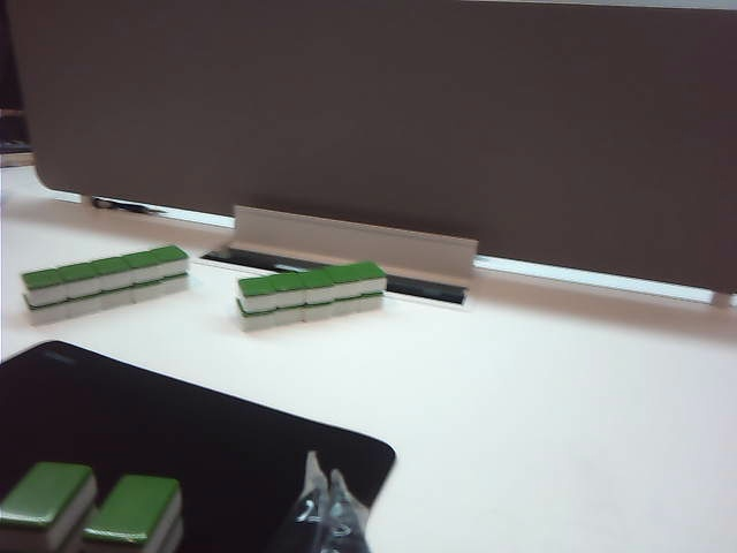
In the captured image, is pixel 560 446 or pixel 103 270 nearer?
pixel 560 446

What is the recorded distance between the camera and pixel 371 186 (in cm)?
74.5

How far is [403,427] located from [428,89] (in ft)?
1.430

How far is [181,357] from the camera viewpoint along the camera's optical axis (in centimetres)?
50.2

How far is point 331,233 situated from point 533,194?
0.284 metres

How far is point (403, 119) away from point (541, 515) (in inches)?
19.92

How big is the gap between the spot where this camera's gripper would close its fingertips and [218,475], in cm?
30.0

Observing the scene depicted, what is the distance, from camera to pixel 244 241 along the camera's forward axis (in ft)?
2.634

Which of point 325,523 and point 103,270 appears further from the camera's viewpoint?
point 103,270

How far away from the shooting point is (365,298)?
0.608 m

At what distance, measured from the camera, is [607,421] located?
0.448 m

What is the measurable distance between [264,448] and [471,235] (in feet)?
1.461

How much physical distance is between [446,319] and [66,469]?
1.328ft

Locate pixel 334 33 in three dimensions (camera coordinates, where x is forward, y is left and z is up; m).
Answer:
(0.672, 0.052, 0.308)

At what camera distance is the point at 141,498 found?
28.5 cm

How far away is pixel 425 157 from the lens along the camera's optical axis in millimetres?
704

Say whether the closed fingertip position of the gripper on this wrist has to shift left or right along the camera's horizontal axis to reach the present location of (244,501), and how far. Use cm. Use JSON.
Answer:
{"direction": "left", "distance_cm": 7.6}

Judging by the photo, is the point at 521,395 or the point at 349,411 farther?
the point at 521,395

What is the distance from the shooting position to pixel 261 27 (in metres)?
0.696

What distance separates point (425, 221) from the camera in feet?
2.441

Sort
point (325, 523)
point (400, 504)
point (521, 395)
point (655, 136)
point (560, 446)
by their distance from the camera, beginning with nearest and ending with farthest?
point (325, 523)
point (400, 504)
point (560, 446)
point (521, 395)
point (655, 136)

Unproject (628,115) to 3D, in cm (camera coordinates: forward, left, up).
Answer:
(61.4, -29.5, 18.6)

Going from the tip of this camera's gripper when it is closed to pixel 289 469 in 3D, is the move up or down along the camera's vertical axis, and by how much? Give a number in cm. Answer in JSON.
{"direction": "down", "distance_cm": 10.0}

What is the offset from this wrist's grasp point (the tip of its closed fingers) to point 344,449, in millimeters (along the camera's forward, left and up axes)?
(297, 14, -94)

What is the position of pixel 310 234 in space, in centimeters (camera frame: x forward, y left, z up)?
(76.8, 9.5, 6.0)

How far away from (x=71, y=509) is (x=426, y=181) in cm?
55.5

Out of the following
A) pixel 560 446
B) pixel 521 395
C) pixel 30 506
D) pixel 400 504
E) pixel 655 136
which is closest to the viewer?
pixel 30 506
